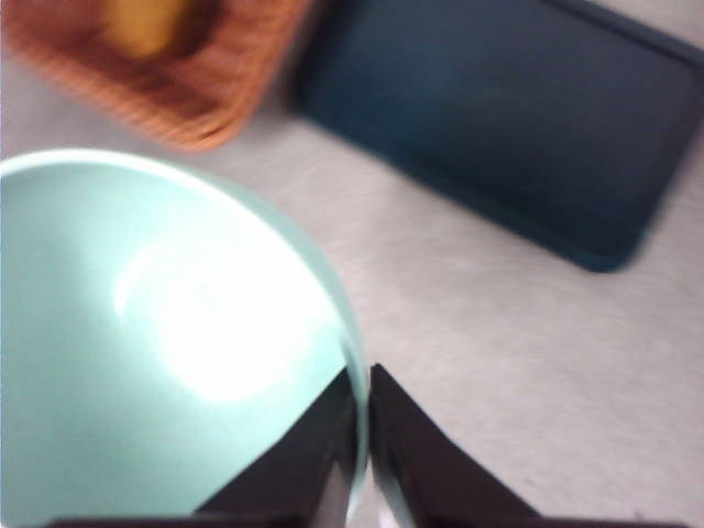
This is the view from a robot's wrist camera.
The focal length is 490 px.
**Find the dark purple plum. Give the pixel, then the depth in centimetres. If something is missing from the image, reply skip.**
skip

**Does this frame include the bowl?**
Yes

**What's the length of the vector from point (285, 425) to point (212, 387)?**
~2.9 centimetres

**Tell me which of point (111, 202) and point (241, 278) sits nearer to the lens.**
Point (111, 202)

